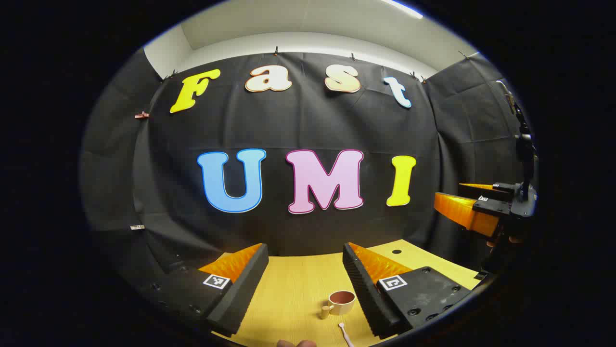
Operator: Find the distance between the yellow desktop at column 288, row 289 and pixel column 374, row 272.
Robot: The yellow desktop at column 288, row 289 and pixel column 374, row 272 sit about 54.6 centimetres from each other.
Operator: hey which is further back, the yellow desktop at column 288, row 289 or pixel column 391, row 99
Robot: Of the pair the yellow desktop at column 288, row 289 and pixel column 391, row 99, the one farther out is pixel column 391, row 99.
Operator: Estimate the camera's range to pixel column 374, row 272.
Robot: Pixel column 374, row 272 appears at a camera distance of 8.2 centimetres.
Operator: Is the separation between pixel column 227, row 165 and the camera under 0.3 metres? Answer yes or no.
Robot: No.
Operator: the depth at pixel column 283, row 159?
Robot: The z-distance from the camera to pixel column 283, row 159 is 64.6 centimetres.
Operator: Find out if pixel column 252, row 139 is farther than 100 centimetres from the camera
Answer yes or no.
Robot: No.
